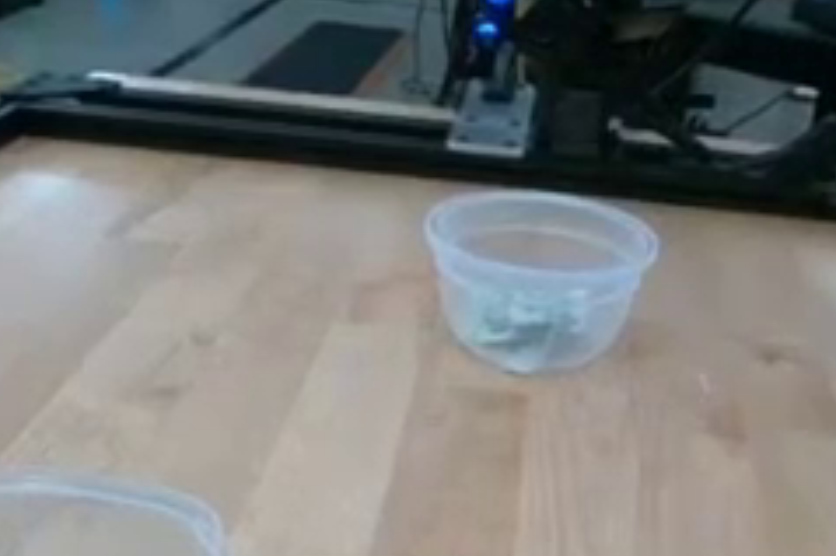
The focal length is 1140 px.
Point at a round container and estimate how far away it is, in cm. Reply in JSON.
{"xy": [540, 316], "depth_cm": 50.2}
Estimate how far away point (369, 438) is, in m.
0.451
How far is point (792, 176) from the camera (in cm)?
75.2
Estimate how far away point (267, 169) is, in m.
0.726
